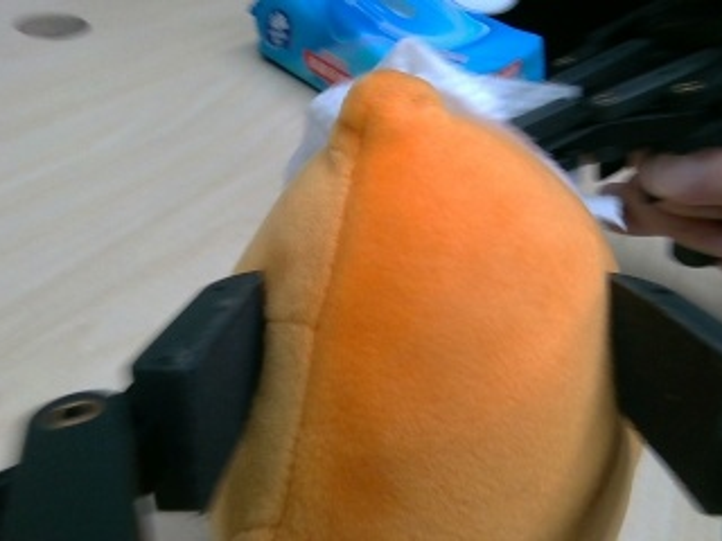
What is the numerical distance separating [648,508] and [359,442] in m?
0.16

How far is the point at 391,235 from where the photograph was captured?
0.08 metres

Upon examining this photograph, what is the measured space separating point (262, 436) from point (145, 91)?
325mm

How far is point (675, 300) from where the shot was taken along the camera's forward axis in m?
0.08

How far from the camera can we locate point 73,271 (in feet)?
0.74

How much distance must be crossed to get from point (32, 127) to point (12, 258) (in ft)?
0.37

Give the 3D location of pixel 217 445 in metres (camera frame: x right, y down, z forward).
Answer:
(-0.021, 0.026, 0.073)

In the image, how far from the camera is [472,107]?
0.455ft

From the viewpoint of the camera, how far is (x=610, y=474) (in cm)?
8.7

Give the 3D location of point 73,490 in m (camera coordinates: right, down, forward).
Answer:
(-0.029, 0.022, 0.051)

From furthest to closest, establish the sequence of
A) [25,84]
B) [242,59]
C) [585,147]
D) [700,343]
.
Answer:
[242,59] > [25,84] > [585,147] > [700,343]

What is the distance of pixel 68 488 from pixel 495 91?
0.14m

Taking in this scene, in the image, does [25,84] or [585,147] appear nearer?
[585,147]

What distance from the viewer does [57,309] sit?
0.21m

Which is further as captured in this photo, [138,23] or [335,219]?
[138,23]

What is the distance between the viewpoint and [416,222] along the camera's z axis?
0.275 ft

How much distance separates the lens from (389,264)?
0.08 m
